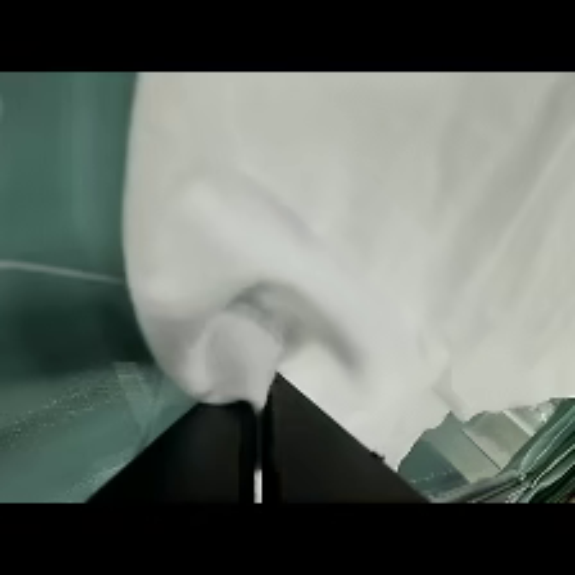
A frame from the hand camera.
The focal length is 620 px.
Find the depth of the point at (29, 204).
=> 99 millimetres
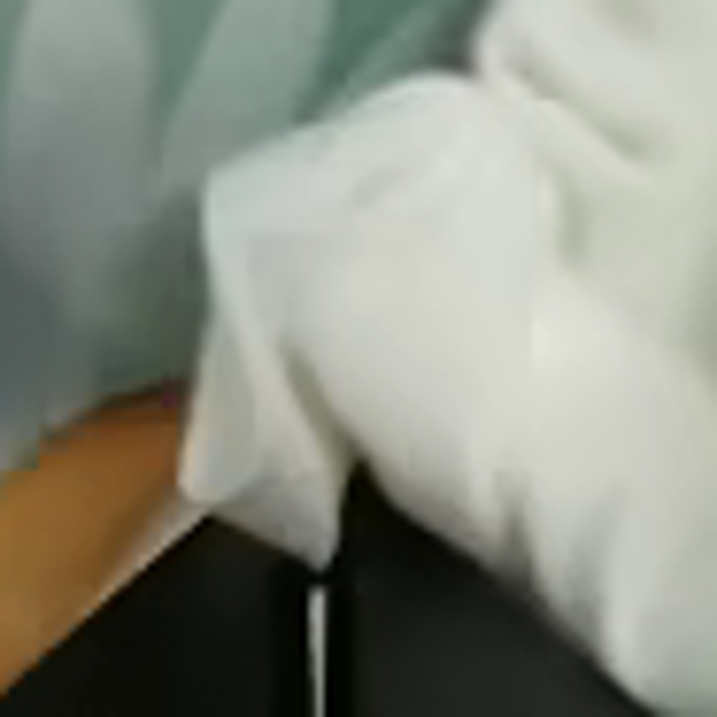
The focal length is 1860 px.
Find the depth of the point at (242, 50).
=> 162 millimetres
